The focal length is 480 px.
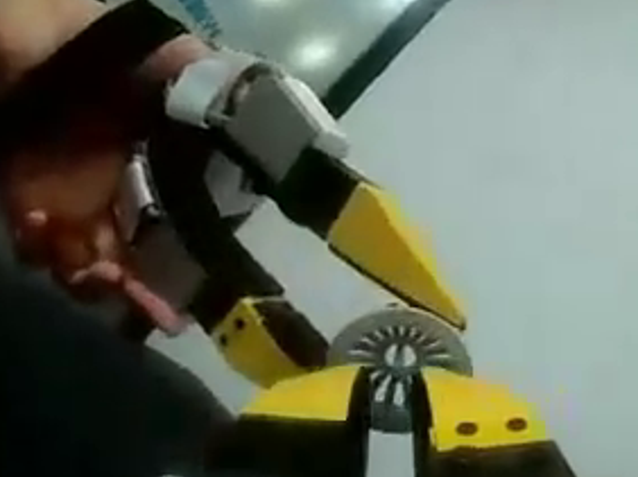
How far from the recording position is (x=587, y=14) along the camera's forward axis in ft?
2.86

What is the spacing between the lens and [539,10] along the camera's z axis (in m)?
0.96

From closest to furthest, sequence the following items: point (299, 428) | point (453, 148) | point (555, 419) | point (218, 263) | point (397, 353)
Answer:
point (299, 428) → point (397, 353) → point (218, 263) → point (555, 419) → point (453, 148)

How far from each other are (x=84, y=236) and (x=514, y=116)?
0.84 m

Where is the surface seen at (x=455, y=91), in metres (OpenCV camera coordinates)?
(0.291, -0.313, 0.958)

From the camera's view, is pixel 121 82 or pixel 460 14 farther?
pixel 460 14

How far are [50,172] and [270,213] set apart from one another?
2.853ft

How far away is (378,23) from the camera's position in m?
1.11

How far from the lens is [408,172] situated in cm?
90.7

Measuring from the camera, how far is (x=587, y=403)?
1.751 ft

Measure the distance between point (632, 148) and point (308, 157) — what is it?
0.75 metres

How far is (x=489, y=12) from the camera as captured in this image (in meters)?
1.05

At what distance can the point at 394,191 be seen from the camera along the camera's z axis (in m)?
0.90

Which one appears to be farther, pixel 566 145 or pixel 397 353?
pixel 566 145

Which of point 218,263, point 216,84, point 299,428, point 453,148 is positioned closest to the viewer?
point 299,428

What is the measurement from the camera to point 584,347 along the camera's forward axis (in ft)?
1.88

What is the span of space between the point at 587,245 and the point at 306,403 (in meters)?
0.68

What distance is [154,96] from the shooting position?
180 mm

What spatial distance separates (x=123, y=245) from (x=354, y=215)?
4.14 inches

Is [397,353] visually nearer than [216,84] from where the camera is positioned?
Yes

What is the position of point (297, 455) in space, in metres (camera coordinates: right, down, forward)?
(-0.005, 0.039, 0.080)

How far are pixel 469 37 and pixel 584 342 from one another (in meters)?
0.79

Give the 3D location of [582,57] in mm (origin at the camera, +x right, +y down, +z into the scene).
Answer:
(540, -361, 823)
